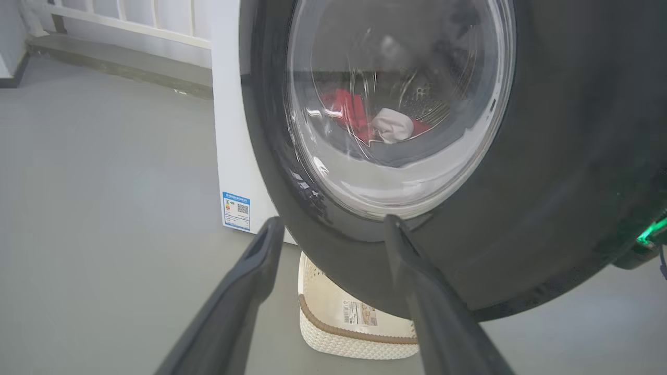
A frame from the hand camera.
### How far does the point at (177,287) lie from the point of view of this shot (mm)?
524 mm.

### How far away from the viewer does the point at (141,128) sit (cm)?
It's about 88.8 cm away.

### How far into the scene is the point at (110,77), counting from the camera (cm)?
It's 111.2 cm away.

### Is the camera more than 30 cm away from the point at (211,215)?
yes

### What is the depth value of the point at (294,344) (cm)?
48.5 cm, roughly.

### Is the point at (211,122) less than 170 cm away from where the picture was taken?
yes

